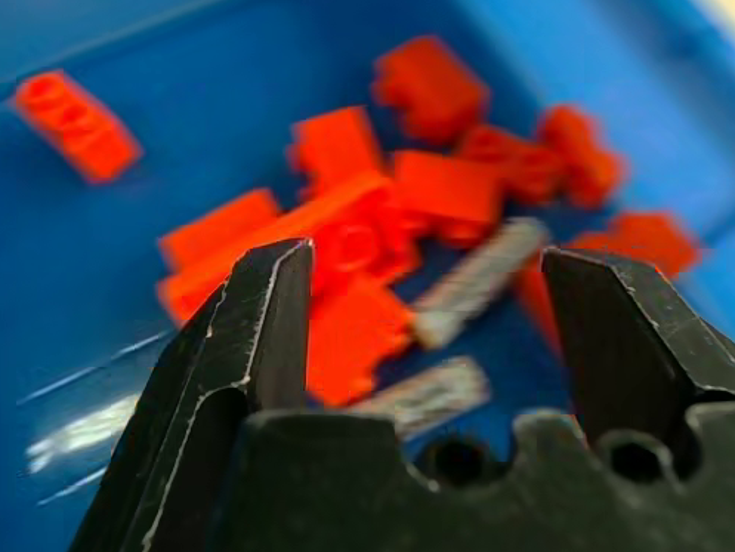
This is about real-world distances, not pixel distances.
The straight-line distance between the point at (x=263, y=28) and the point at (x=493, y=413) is 5.9 in.
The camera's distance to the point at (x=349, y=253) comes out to 6.2 in.
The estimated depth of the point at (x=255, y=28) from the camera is 8.0 in.
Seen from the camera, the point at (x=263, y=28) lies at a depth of 8.0 in.
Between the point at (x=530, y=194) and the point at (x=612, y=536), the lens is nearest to the point at (x=612, y=536).
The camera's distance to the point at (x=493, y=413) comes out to 6.0 in.
